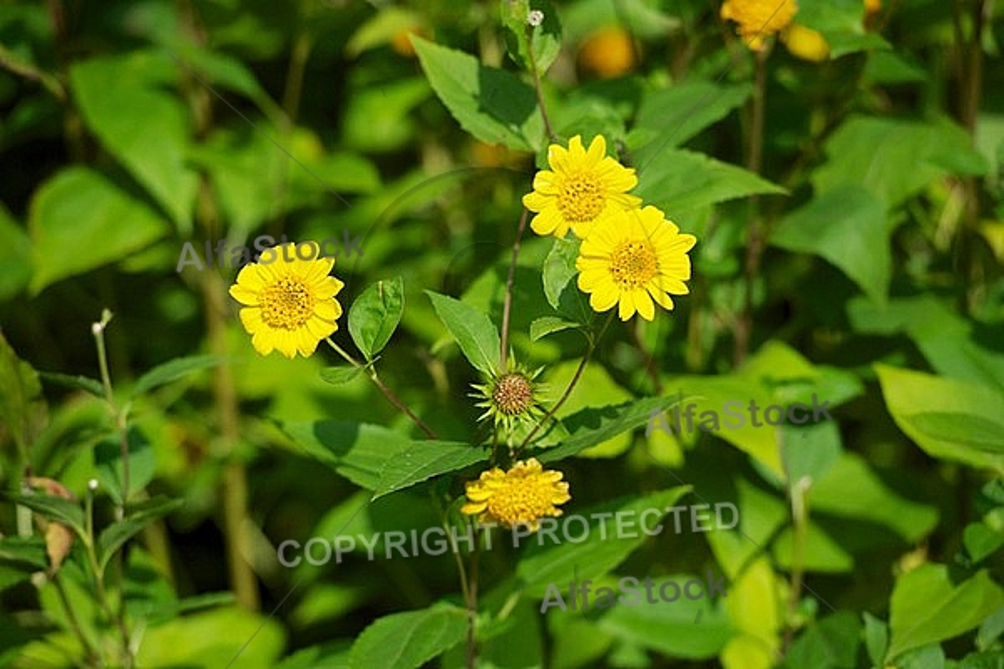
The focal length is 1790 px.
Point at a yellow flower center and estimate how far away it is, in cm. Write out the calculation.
Pixel: (522, 500)
Edges: (489, 509), (554, 492)
Apparent span = √((554 - 489)² + (509 - 492)²) = 67 px
Actual span ≈ 3.5 cm
Depth = focal length × actual span / apparent span = 1790 × 3.5 / 67 = 93.5 cm
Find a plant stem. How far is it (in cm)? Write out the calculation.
Pixel: (753, 214)
Edges: (737, 365), (760, 51)
Apparent span = √((760 - 737)² + (365 - 51)²) = 315 px
Actual span ≈ 21.3 cm
Depth = focal length × actual span / apparent span = 1790 × 21.3 / 315 = 121.0 cm
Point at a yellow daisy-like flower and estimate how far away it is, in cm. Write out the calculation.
Pixel: (288, 300)
Edges: (283, 353), (295, 245)
Apparent span = √((295 - 283)² + (353 - 245)²) = 109 px
Actual span ≈ 5.6 cm
Depth = focal length × actual span / apparent span = 1790 × 5.6 / 109 = 92.0 cm
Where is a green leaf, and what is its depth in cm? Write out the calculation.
Pixel: (141, 124)
Edges: (106, 56), (191, 226)
Apparent span = √((191 - 106)² + (226 - 56)²) = 190 px
Actual span ≈ 14.2 cm
Depth = focal length × actual span / apparent span = 1790 × 14.2 / 190 = 133.8 cm
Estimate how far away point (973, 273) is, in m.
1.299
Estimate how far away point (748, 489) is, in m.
1.243
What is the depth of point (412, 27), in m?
1.397
